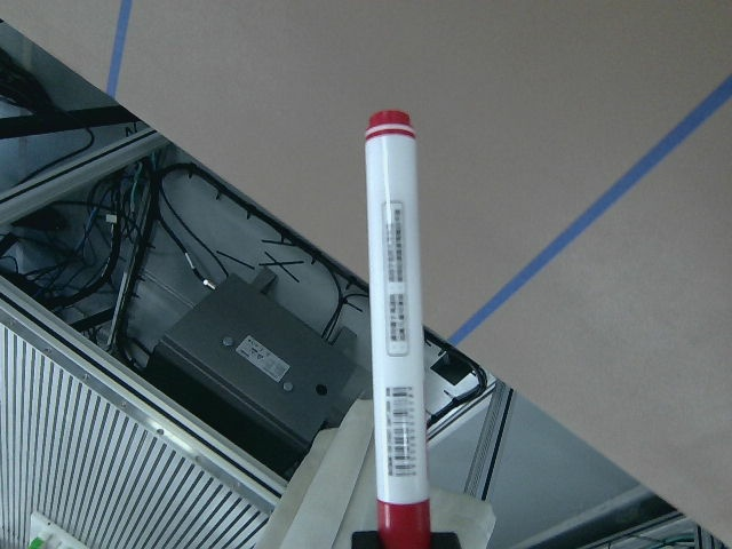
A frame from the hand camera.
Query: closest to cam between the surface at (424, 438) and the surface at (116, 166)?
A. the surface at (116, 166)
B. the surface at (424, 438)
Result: B.
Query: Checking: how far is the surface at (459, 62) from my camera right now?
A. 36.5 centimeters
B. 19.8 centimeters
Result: A.
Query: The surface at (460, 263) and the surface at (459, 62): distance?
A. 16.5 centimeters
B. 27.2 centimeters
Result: A.
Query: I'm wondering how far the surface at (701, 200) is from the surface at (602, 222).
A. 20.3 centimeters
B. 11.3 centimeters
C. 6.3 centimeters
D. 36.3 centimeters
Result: C.
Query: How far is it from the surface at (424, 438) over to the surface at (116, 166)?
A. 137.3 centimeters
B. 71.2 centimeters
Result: A.
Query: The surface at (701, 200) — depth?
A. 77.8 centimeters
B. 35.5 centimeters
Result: B.
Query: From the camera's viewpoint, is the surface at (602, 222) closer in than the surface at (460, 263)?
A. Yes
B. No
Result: A.
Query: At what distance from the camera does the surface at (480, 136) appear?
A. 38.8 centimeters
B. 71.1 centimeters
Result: A.
